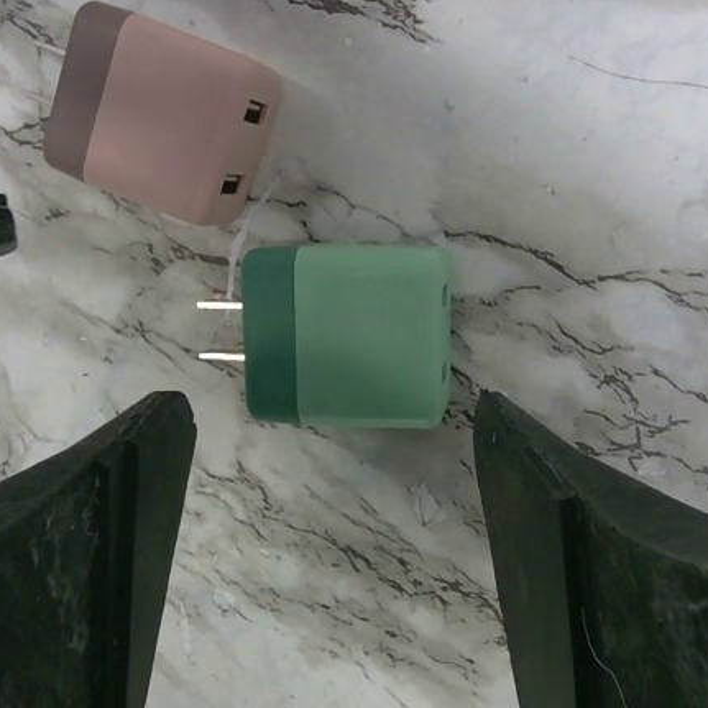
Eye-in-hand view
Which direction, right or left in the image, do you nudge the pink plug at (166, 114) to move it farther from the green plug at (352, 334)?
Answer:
left
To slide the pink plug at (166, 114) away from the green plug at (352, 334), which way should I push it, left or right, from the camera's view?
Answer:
left
